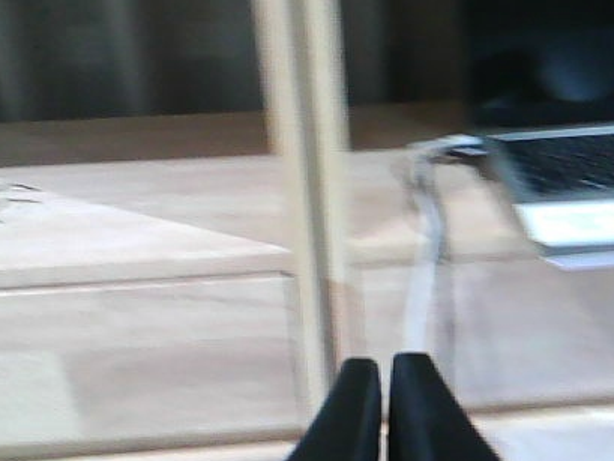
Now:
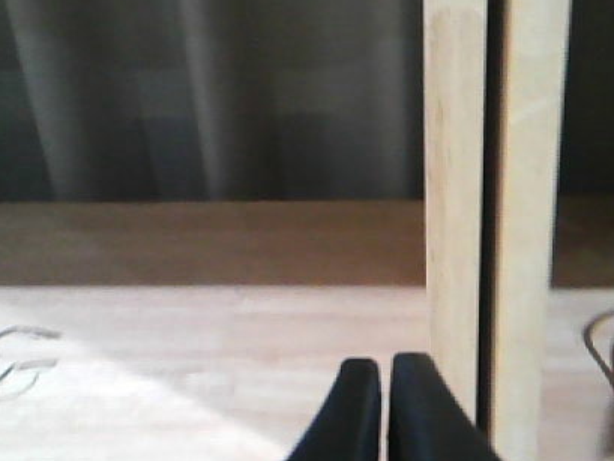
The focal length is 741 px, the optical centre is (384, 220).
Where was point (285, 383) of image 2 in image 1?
[199, 201]
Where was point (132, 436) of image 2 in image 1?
[99, 229]
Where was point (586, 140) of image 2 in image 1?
[420, 66]
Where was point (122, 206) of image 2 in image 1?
[67, 122]
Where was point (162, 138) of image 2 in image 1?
[94, 77]
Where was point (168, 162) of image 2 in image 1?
[100, 96]
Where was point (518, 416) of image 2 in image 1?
[334, 179]
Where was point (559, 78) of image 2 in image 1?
out of view
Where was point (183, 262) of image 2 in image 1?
[121, 149]
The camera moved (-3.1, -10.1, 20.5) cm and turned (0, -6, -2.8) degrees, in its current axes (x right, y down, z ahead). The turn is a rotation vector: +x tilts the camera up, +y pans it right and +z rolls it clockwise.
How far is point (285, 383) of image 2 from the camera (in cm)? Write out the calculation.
Same point in image 1: (199, 201)
Lens distortion: small
Without the rotation = (199, 201) rotated by (0, 6, 2.8) degrees = (281, 194)
Shift in y = 194 − 383 = -189 px
Pixels from centre = 194 − 220 = -26 px
Depth = (focal length × move down − pixels from centre × move ahead) ÷ shift = (741 × (-10.1) − (-26) × 20.5) ÷ (-189) = (-7484.1 − (-533)) ÷ (-189) = -6951.1 ÷ (-189) = 36.8 cm
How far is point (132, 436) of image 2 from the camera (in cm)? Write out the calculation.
Same point in image 1: (99, 229)
Lens distortion: small
Without the rotation = (99, 229) rotated by (0, 6, 2.8) degrees = (185, 217)
Shift in y = 217 − 436 = -219 px
Pixels from centre = 217 − 220 = -3 px
Depth = (focal length × move down − pixels from centre × move ahead) ÷ shift = (741 × (-10.1) − (-3) × 20.5) ÷ (-219) = (-7484.1 − (-61.5)) ÷ (-219) = -7422.6 ÷ (-219) = 33.9 cm
